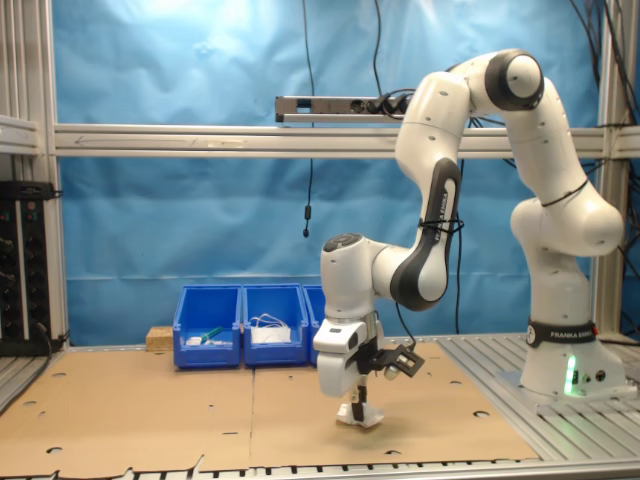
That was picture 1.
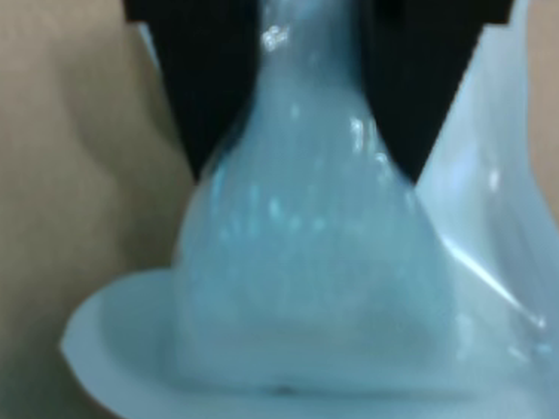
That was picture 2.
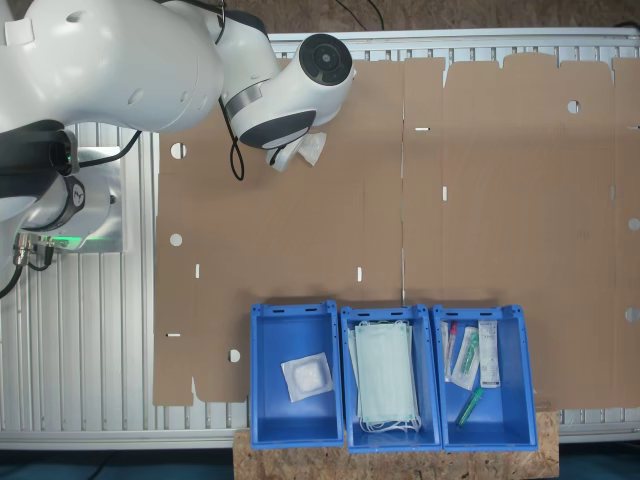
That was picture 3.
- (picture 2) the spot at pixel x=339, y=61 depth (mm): 105
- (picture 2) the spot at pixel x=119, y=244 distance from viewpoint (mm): 125
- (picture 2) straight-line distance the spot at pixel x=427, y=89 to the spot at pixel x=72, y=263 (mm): 53
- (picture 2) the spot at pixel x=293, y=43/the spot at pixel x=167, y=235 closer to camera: spot at pixel x=293, y=43
